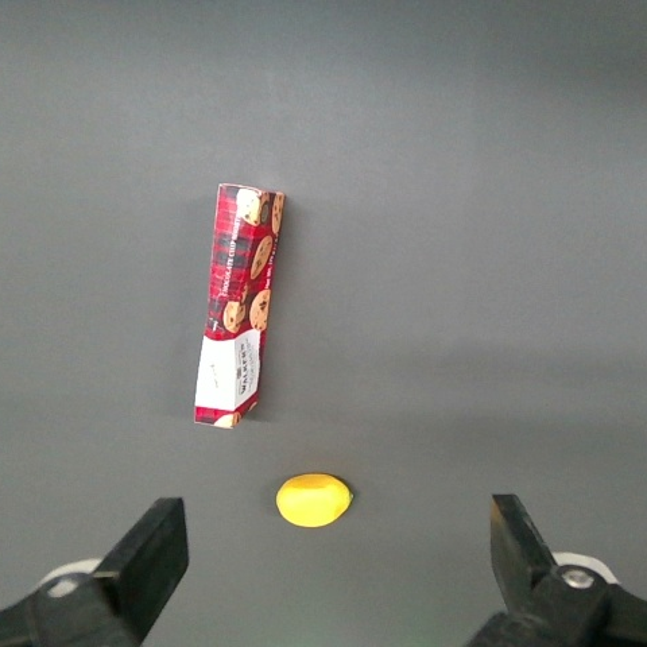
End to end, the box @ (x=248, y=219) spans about 22.8 centimeters.
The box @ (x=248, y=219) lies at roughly 46.7 centimeters from the camera.
